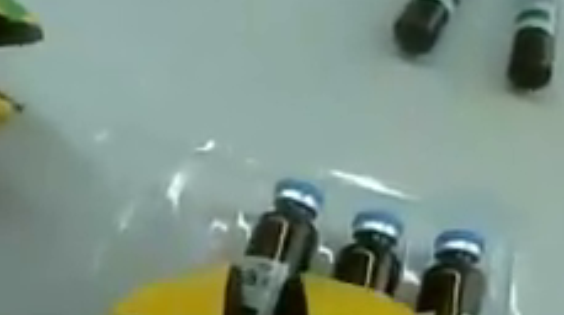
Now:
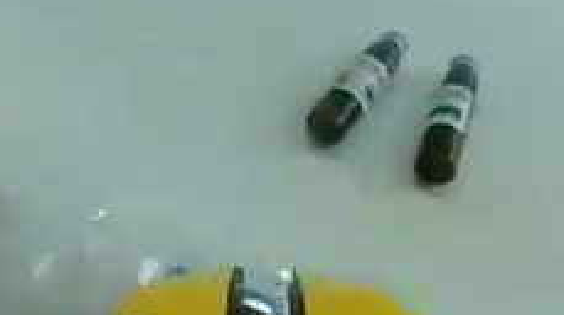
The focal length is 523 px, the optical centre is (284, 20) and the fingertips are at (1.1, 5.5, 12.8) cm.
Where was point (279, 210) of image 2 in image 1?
[372, 127]
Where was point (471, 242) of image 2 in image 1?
out of view
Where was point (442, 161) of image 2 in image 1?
[536, 65]
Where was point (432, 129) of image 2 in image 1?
[521, 33]
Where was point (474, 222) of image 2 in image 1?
out of view
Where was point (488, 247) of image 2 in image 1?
out of view
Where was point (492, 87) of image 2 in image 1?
out of view
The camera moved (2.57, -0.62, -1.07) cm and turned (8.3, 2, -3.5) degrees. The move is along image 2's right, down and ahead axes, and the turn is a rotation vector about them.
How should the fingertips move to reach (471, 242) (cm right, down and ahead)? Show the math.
In image 1: out of view, so can't triangulate
Depth ~ 17.2 cm
Right of the camera ~ 6.9 cm
Down from the camera ~ 8.2 cm
From the fingertips = (right, down, depth) - fingertips = (6.9, 8.2, 17.2) - (1.1, 5.5, 12.8) = (5.8, 2.7, 4.4) cm
Between the fingers? no
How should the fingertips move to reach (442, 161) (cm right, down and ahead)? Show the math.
In image 1: (536, 65)
Lens distortion: too large to triangulate
Depth ~ 18.9 cm
Right of the camera ~ 6.1 cm
Down from the camera ~ 5.4 cm
From the fingertips = (right, down, depth) - fingertips = (6.1, 5.4, 18.9) - (1.1, 5.5, 12.8) = (5.0, -0.1, 6.1) cm
Between the fingers? no
